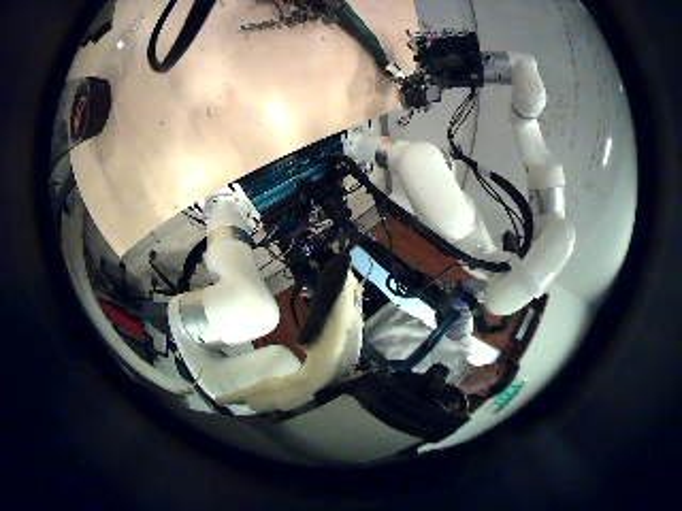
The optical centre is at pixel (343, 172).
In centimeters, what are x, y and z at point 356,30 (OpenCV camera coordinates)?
(3.5, -37.0, 32.9)

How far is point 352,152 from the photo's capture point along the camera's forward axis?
53.3 centimetres

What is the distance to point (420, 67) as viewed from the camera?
321 mm

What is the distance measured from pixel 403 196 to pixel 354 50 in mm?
1654

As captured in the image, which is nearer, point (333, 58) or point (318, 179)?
point (333, 58)

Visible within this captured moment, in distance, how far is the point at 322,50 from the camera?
328mm

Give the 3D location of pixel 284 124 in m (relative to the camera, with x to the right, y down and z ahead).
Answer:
(-0.134, -0.111, 0.346)

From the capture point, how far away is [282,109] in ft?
1.087

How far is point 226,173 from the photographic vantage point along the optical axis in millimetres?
304

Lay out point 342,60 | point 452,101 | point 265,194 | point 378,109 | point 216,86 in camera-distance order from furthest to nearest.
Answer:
point 452,101 > point 378,109 > point 265,194 > point 342,60 > point 216,86

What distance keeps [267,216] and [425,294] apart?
0.649 meters

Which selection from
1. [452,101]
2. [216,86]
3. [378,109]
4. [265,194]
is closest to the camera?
[216,86]

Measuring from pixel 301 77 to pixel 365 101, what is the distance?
0.205 metres

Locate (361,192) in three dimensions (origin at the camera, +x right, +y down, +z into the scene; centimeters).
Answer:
(19.2, 21.1, 173.5)

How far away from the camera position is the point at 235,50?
0.225 meters

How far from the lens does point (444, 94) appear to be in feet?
2.983

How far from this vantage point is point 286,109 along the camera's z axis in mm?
337

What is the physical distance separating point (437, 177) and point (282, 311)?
2035 millimetres

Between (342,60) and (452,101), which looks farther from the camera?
(452,101)

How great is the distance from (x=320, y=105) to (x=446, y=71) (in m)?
0.316

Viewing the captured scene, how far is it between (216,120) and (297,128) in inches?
7.09

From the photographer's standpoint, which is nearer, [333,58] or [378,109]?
[333,58]

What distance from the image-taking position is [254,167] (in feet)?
1.110
